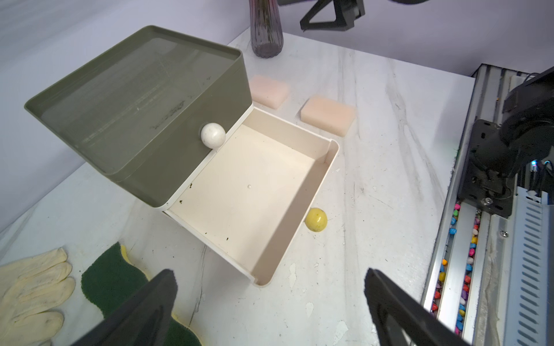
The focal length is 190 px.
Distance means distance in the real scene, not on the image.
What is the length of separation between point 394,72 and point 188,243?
0.64 m

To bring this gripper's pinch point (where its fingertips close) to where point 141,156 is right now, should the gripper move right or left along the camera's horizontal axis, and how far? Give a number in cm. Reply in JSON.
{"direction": "left", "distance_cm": 12.5}

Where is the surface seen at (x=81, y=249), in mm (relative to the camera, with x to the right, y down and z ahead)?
(-360, 142, 368)

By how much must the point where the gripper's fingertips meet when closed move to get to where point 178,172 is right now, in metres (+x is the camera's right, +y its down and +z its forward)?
(-0.111, -0.048, 0.136)

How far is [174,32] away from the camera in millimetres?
293

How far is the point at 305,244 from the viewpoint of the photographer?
0.33 m

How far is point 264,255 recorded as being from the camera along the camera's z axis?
0.853 feet

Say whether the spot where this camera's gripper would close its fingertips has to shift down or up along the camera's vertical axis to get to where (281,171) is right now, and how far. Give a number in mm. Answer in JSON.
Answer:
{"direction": "up", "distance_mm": 48}

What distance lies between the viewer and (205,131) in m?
0.23

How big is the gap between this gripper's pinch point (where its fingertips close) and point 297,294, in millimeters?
242

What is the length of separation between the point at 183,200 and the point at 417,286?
0.37 metres

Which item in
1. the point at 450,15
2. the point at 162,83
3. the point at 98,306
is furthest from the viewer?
the point at 450,15

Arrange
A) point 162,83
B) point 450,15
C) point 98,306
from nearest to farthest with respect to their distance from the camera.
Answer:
point 162,83 < point 98,306 < point 450,15

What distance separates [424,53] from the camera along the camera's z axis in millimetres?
554

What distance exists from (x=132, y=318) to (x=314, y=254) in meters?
0.29

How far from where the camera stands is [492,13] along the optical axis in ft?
1.44

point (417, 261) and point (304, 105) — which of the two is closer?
point (417, 261)

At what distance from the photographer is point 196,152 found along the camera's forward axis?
0.24m

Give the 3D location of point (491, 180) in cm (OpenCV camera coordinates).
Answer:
(38.0, 1.8, 33.8)

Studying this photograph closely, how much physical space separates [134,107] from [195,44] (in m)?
0.12

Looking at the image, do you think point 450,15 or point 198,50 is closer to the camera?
point 198,50

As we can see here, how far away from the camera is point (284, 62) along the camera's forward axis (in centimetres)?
60.1

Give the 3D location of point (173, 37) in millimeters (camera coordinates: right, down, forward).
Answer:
(-150, -189, 296)

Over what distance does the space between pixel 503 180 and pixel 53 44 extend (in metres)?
0.86

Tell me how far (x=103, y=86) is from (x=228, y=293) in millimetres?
325

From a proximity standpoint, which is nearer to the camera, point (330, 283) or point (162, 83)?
point (162, 83)

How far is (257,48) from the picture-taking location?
0.60 metres
